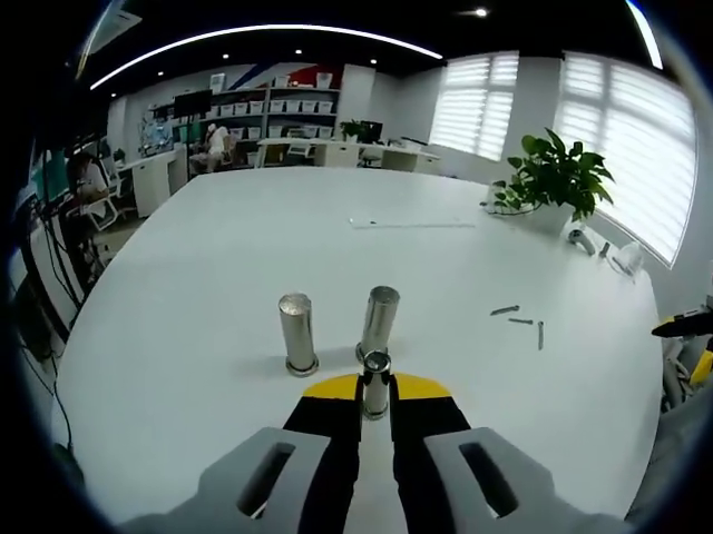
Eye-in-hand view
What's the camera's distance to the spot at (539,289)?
The spot at (539,289) lies at roughly 12.4 in from the camera.
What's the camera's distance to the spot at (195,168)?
The spot at (195,168) lies at roughly 110.9 in from the camera.
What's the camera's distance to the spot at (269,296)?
The spot at (269,296) lies at roughly 8.8 in from the camera.
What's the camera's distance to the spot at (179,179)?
The spot at (179,179) lies at roughly 95.3 in from the camera.
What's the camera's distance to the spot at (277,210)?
The spot at (277,210) lies at roughly 16.4 in from the camera.
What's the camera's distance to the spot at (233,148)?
The spot at (233,148) lies at roughly 128.9 in from the camera.
